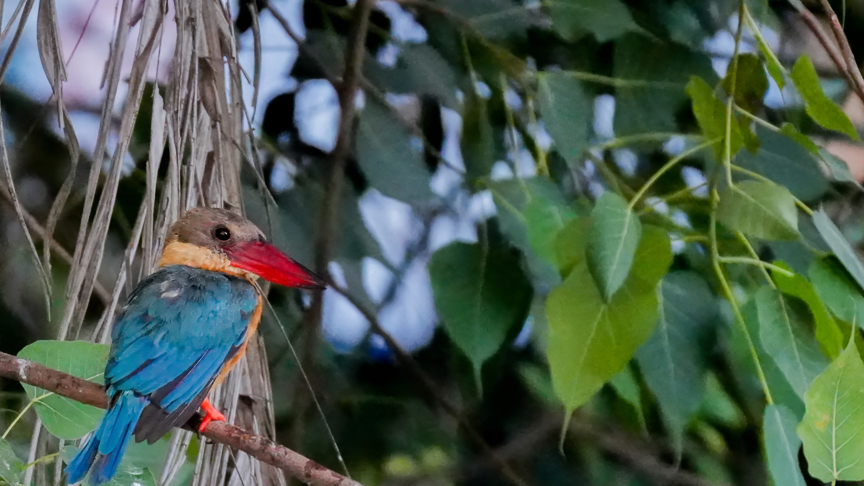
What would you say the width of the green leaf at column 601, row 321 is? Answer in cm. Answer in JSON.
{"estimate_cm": 7.5}
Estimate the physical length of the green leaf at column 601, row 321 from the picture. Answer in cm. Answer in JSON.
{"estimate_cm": 14.4}
